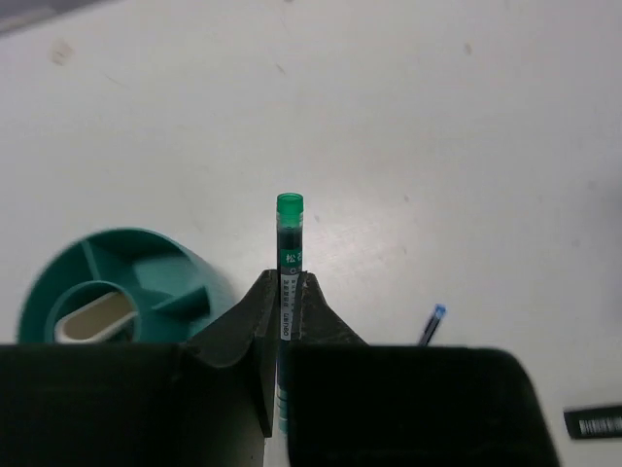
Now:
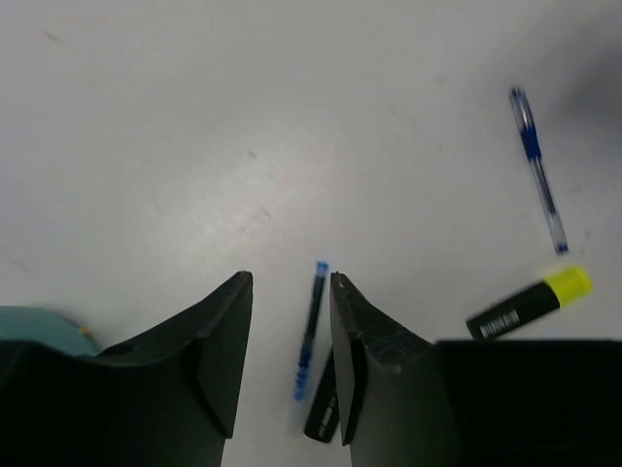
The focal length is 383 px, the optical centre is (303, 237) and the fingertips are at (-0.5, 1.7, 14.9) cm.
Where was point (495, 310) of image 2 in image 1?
[599, 411]
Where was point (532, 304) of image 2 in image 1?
out of view
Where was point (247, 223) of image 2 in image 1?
[385, 252]
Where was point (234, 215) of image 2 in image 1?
[377, 242]
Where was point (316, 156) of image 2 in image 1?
[460, 215]
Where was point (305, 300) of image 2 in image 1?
[416, 334]
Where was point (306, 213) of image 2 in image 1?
[439, 260]
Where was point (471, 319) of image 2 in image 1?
[570, 411]
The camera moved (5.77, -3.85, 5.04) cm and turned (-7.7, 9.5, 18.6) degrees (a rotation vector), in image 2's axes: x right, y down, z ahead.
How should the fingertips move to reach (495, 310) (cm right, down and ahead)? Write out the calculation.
In image 1: (599, 411)
Lens distortion: small
Corrected for the turn = (599, 411) rotated by (7.7, -9.5, -18.6) degrees = (527, 260)
Parallax in y = 260 - 310 = -50 px
Pixels from centre = 260 - 237 = 23 px
Depth = (focal length × move down - pixels from centre × move ahead) / parallax = (383 × (-3.85) - 23 × 5.04) / (-50) = (-1474.55 - 115.92) / (-50) = -1590.47 / (-50) = 31.8 cm
Right of the camera ≈ 16.1 cm
Down from the camera ≈ 6.2 cm
From the fingertips = (right, down, depth) - fingertips = (16.1, 6.2, 31.8) - (-0.5, 1.7, 14.9) = (16.6, 4.5, 16.9) cm
Between the fingers? no
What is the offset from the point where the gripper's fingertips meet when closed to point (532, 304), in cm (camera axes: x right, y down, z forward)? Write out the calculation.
In image 1: out of view, so can't triangulate
Depth by eye ≈ 31.0 cm
Right of the camera ≈ 18.7 cm
Down from the camera ≈ 5.5 cm
From the fingertips = (right, down, depth) - fingertips = (18.7, 5.5, 31.0) - (-0.5, 1.7, 14.9) = (19.2, 3.8, 16.1) cm
Between the fingers? no
